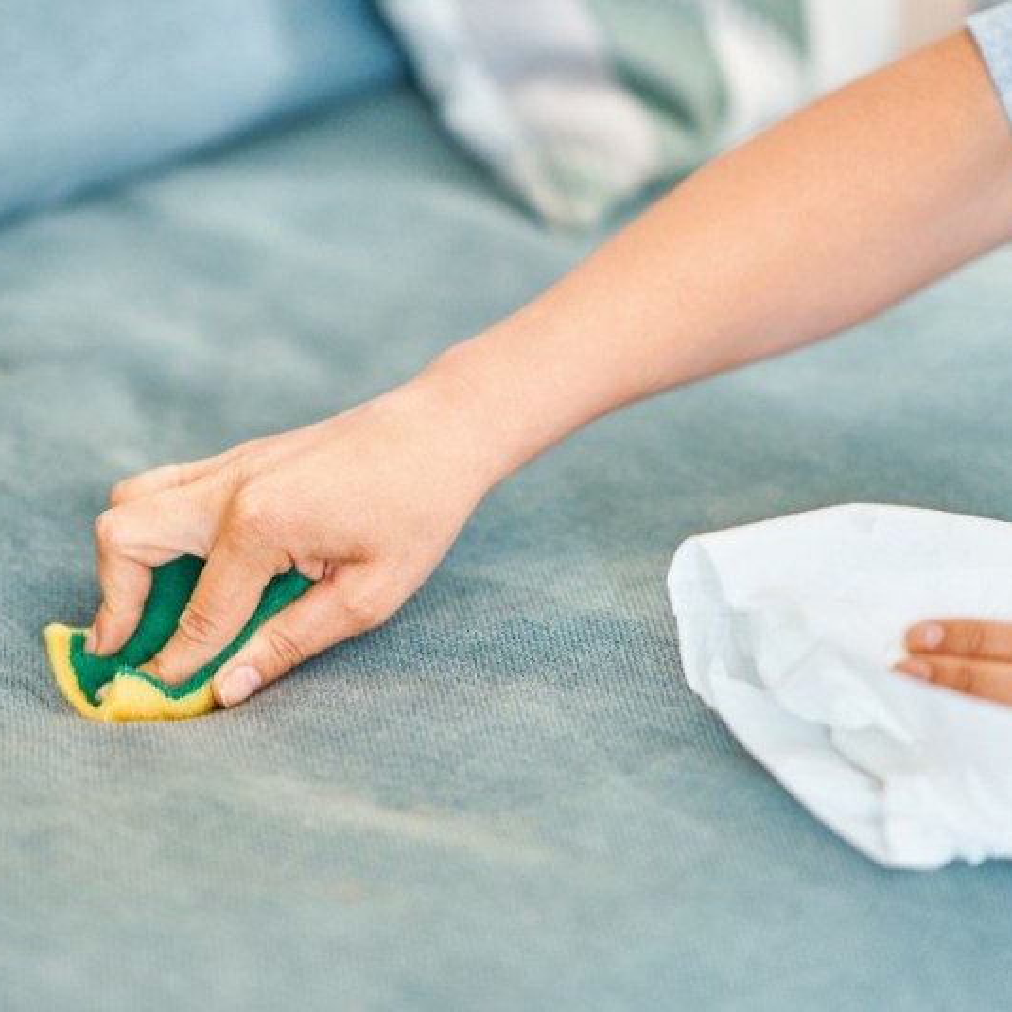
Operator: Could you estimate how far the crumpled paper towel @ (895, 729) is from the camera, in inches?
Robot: ~31.2 in
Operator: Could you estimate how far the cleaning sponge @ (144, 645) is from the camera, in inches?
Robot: ~35.3 in
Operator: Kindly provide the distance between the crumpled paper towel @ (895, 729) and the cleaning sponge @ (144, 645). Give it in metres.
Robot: ~0.261 m
